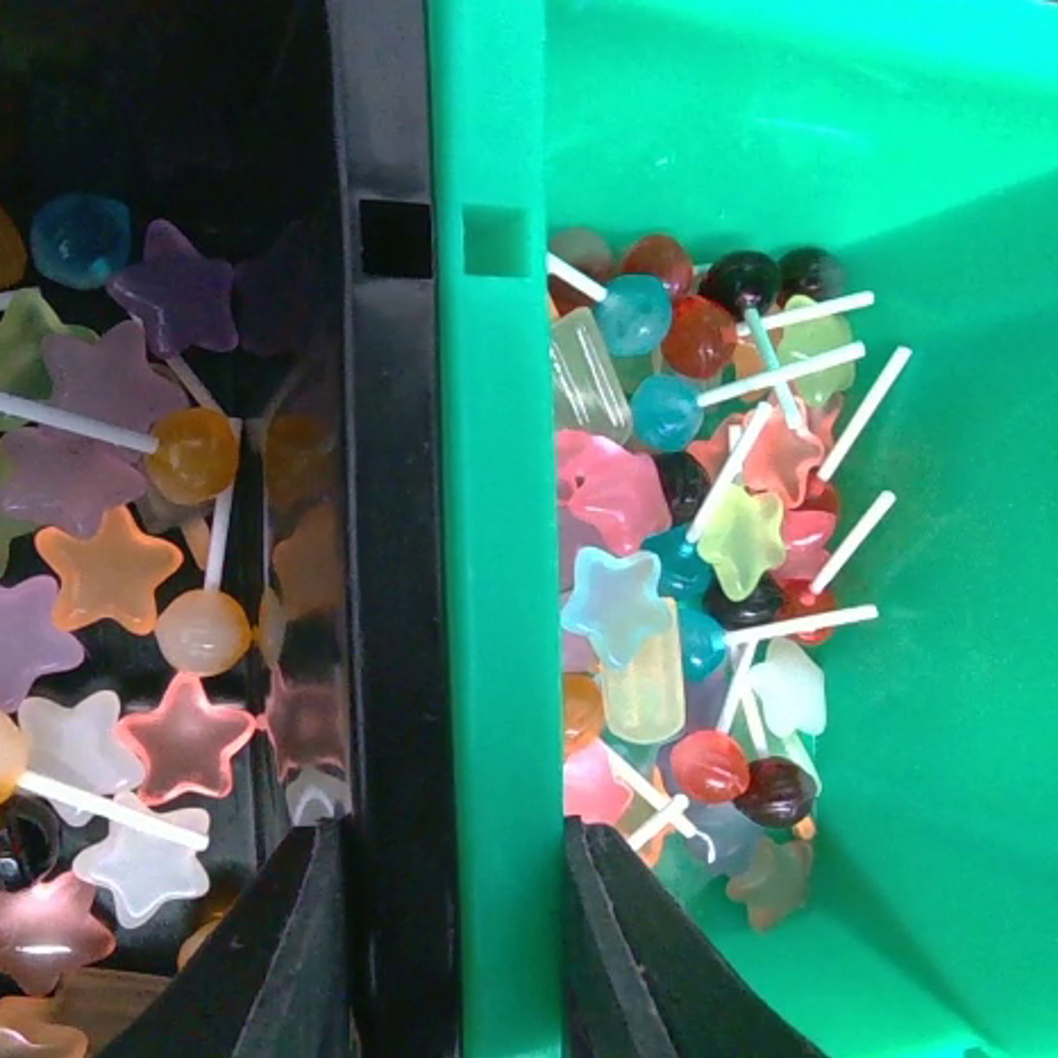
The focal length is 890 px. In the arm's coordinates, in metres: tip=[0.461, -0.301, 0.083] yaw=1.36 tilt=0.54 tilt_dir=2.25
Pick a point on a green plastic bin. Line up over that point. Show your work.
Green plastic bin: pixel (972, 148)
Spot straight below the gripper: (455, 876)
Error right in the picture ~ 0.092 m
Error up in the picture ~ 0.096 m
Picture right, in the arm's axes = (cos(yaw), sin(yaw)) = (cos(1.36), sin(1.36)) = (0.209, 0.978)
Picture up, in the arm's axes = (-sin(yaw), cos(yaw)) = (-0.978, 0.209)
Move = error right * picture right + error up * picture up = 0.092 * (0.209, 0.978) + 0.096 * (-0.978, 0.209) = (-0.075, 0.110) m
Goal = tip + move = (0.461, -0.301) + (-0.075, 0.110) = (0.386, -0.191) m
Length of the move = sqrt((-0.075)**2 + 0.110**2) = 0.133 m
Lined up already (within 0.02 m)? 0.133 >= 0.02, so no
